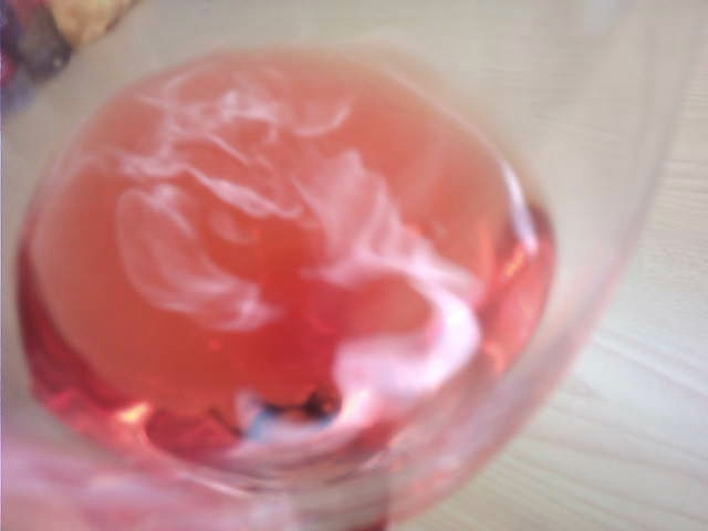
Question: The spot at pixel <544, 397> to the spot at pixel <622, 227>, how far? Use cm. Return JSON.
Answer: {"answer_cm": 11.2}

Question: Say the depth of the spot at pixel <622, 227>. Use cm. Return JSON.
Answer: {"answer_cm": 28.8}

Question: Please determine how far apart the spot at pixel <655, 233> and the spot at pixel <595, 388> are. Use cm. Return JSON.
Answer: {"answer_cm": 10.2}

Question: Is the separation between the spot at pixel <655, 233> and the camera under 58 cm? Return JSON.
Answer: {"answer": true}

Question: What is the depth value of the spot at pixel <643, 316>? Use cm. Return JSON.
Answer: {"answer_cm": 25.9}

